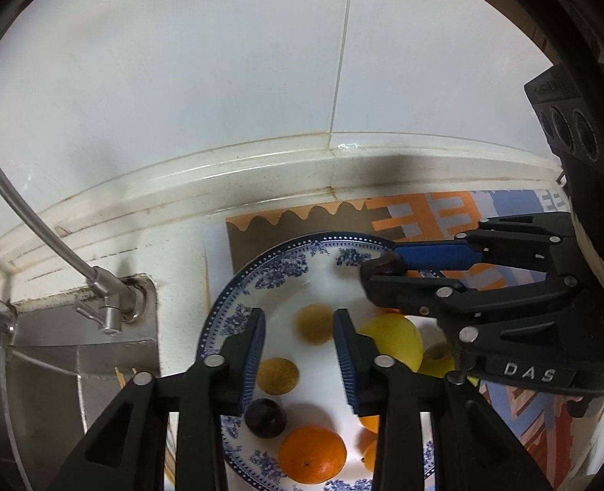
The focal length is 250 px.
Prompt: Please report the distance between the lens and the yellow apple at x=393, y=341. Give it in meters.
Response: Approximately 0.13 meters

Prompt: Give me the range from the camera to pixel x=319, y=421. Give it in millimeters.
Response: Approximately 134 millimeters

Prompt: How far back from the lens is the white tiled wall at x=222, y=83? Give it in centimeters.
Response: Approximately 14 centimeters

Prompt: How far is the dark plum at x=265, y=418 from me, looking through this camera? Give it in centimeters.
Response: Approximately 12 centimeters

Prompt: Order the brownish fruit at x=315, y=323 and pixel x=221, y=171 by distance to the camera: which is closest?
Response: The brownish fruit at x=315, y=323

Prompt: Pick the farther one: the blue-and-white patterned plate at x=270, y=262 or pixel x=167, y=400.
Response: The blue-and-white patterned plate at x=270, y=262

